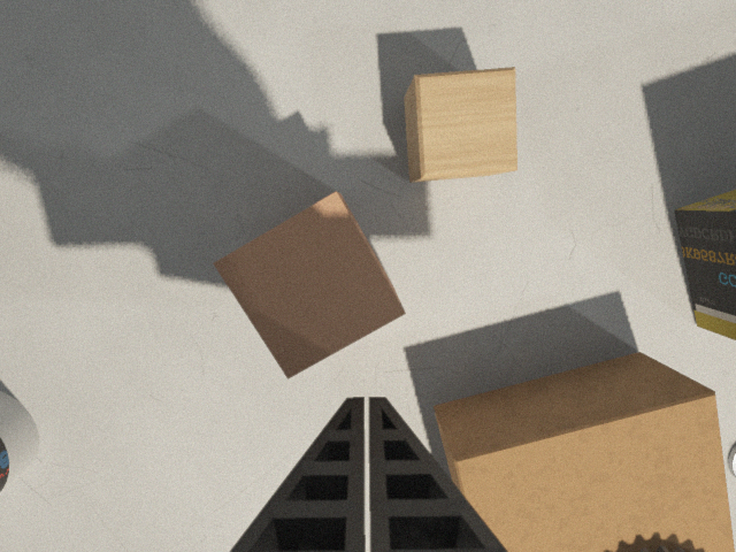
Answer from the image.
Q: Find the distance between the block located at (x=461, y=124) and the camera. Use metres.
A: 0.124 metres
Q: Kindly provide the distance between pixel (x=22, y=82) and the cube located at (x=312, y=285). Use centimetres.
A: 12.7 centimetres
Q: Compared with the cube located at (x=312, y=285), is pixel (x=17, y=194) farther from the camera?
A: yep
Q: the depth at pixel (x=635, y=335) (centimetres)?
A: 16.8 centimetres
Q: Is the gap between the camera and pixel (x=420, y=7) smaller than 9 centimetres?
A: nope
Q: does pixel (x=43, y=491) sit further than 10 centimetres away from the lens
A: yep
